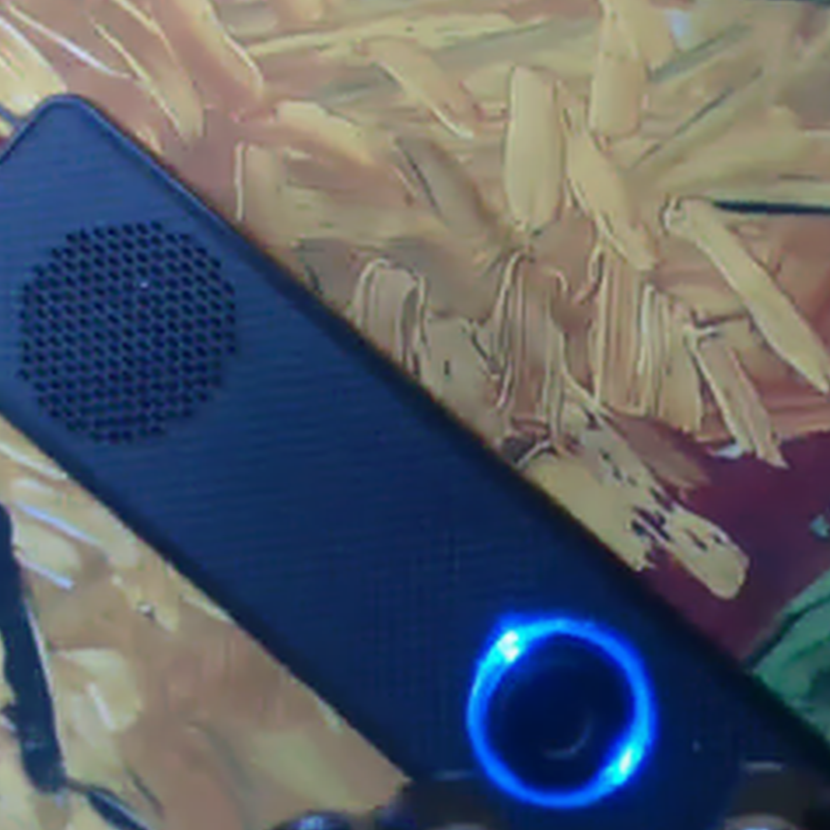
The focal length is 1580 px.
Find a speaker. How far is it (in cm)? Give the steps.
Location: (429, 590)
Edge pixels: (271, 650), (465, 429)
Apparent size = sqrt((465 - 271)^2 + (650 - 429)^2) = 294 px
Actual size ≈ 5.6 cm
Distance = focal length * actual size / apparent size = 1580 * 5.6 / 294 = 30.1 cm
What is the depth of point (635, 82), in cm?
37.3
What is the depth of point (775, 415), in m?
0.36
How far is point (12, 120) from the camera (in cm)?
36.6
